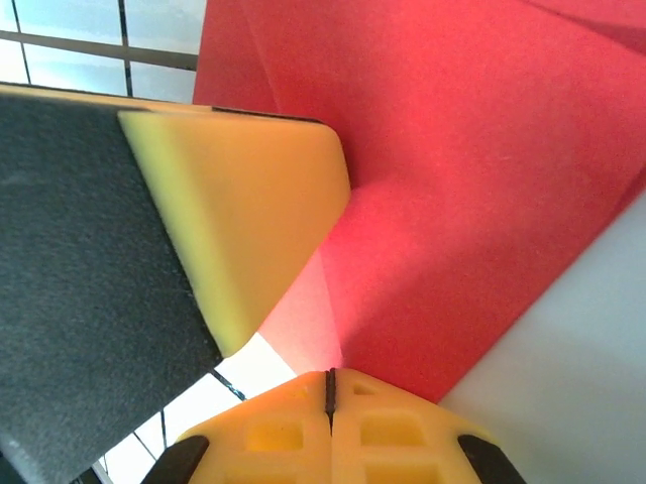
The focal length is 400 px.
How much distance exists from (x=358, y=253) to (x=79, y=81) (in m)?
0.14

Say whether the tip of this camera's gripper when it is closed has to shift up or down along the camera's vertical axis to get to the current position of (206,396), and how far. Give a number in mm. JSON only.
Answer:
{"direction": "down", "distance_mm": 23}

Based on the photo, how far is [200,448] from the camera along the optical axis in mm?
60

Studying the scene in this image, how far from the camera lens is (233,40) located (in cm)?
9.1

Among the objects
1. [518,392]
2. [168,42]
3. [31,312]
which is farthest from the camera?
[168,42]

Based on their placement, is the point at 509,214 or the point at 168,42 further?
the point at 168,42

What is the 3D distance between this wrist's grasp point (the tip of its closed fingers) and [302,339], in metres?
0.02

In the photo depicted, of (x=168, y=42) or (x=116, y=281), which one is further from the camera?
(x=168, y=42)

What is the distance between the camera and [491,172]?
0.06 metres

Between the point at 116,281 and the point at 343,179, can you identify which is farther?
the point at 343,179

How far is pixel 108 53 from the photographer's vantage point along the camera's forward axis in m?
0.13

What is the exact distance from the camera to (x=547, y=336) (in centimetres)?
6.3

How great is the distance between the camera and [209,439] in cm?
6.3

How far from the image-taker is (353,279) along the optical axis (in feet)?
0.28

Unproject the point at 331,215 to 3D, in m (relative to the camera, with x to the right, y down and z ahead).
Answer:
(0.002, -0.006, 0.072)

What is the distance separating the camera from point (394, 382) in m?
0.09

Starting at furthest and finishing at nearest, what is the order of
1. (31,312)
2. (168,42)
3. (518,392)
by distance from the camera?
(168,42) → (518,392) → (31,312)

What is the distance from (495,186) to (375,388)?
4.5 centimetres

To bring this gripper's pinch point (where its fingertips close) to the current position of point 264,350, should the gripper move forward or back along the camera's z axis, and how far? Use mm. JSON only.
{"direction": "forward", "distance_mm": 24}

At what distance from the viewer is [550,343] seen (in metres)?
0.06

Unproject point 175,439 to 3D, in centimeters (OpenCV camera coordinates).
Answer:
(-7.0, 9.1, 18.7)

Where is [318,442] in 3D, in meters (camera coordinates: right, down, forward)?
(-0.001, 0.030, 0.061)

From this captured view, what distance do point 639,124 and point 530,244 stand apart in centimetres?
2.0

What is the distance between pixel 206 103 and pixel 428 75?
6.2 cm

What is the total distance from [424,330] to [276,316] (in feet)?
0.15

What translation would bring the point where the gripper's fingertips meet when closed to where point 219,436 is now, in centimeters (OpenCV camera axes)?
(-1.9, -0.4, -3.0)
